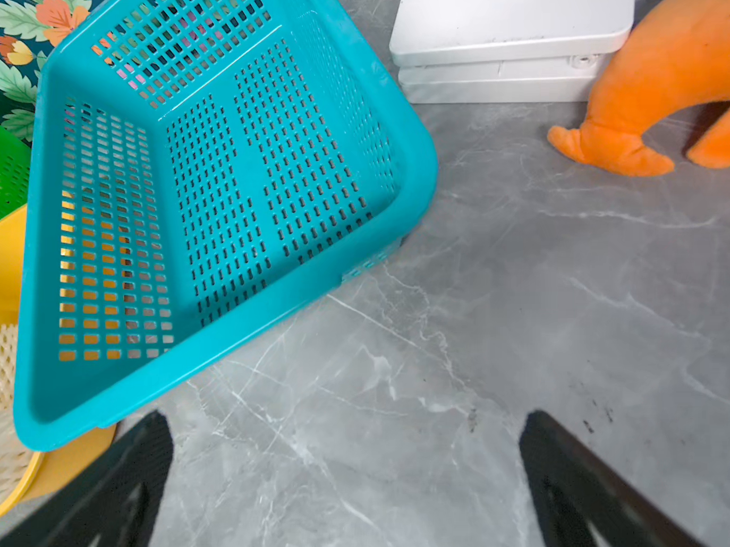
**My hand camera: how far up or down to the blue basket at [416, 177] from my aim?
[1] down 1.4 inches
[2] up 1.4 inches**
2

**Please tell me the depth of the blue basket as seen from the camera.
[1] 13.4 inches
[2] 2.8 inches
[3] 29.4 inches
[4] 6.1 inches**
4

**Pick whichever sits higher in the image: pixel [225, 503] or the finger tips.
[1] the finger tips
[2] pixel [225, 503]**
1

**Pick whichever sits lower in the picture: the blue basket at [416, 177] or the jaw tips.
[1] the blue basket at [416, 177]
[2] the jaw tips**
2

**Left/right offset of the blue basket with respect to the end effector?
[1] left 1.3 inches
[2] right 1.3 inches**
2

